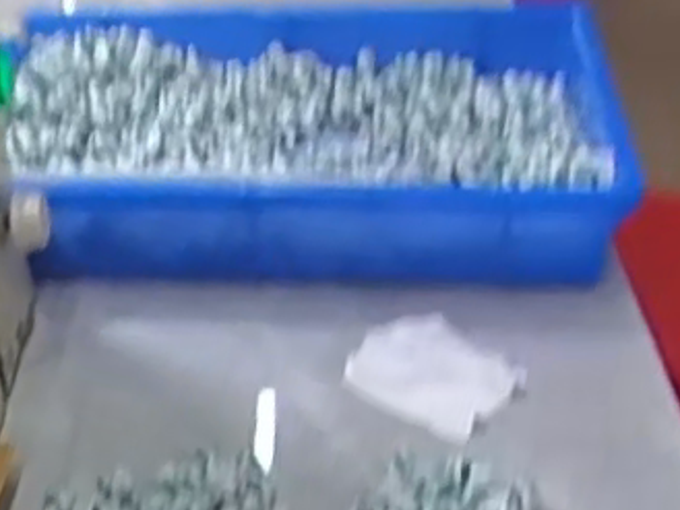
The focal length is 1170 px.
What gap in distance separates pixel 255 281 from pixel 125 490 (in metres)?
0.18

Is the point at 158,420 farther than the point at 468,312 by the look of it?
No

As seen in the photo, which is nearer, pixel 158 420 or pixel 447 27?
pixel 158 420

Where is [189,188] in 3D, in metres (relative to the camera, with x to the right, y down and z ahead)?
(-0.073, -0.032, 0.564)

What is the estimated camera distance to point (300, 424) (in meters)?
0.51

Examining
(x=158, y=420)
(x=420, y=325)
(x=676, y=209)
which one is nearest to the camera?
(x=158, y=420)

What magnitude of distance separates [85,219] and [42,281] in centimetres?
4.8

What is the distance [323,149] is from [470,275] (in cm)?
16.1

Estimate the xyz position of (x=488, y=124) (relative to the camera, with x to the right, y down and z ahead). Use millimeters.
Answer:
(87, -76, 704)

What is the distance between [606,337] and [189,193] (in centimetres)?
21.0

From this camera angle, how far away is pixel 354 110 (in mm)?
734

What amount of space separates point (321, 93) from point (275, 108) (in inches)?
1.23

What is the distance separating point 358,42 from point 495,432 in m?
0.34

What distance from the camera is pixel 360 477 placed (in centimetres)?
47.7

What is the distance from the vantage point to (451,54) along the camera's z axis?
77.1cm

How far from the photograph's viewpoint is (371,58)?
2.517 feet

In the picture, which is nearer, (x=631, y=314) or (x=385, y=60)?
(x=631, y=314)

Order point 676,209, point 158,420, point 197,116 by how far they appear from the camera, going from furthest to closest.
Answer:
point 676,209 → point 197,116 → point 158,420

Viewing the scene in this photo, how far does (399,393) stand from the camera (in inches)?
20.94

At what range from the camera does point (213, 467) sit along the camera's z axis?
473 mm

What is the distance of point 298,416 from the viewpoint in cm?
51.5

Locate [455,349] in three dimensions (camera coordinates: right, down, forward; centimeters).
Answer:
(5.3, 4.4, 54.9)

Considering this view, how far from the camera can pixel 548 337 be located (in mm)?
565
